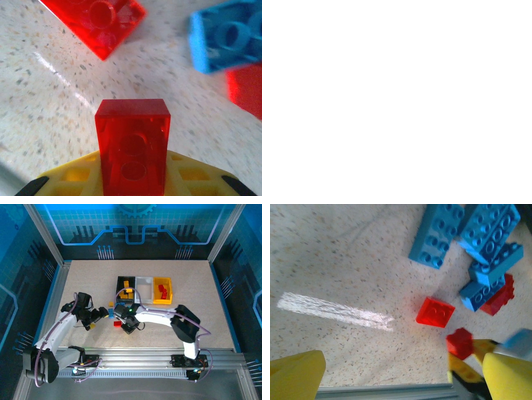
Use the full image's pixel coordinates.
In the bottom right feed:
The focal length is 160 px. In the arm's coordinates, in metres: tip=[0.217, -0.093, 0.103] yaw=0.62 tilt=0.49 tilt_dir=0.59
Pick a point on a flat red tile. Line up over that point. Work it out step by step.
Flat red tile: pixel (434, 312)
Spot straight below the gripper: (361, 297)
Offset right in the image ~ 0.081 m
Offset up in the image ~ -0.028 m
Image right, in the arm's axes = (cos(yaw), sin(yaw)) = (cos(0.62), sin(0.62)) = (0.814, 0.581)
Image up, in the arm's axes = (-sin(yaw), cos(yaw)) = (-0.581, 0.814)
Move = offset right * image right + offset up * image up = 0.081 * (0.814, 0.581) + (-0.028) * (-0.581, 0.814) = (0.082, 0.024) m
Target = tip + move = (0.217, -0.093) + (0.082, 0.024) = (0.299, -0.069) m
Distance to move = sqrt(0.082**2 + 0.024**2) = 0.085 m
Lined up already (within 0.02 m)? 0.085 >= 0.02, so no
